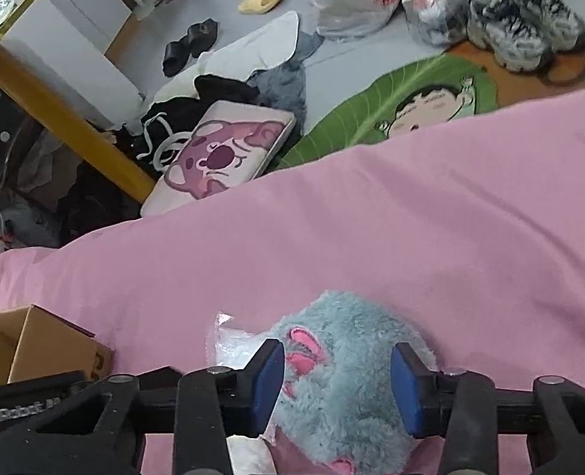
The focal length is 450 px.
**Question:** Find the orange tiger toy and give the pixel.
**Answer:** I can't answer that: there isn't an orange tiger toy in the photo.

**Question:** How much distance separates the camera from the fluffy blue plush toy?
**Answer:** The fluffy blue plush toy sits about 18.6 centimetres away.

